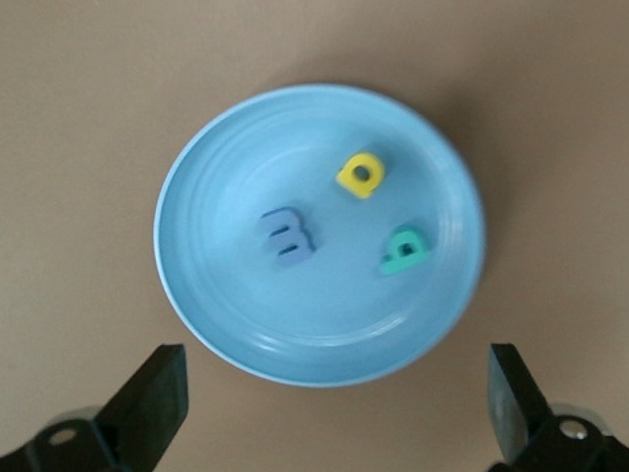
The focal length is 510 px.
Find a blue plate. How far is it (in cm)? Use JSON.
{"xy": [312, 308], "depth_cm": 34.0}
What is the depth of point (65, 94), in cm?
30.3
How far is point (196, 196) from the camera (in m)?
0.313
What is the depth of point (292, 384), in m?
0.334
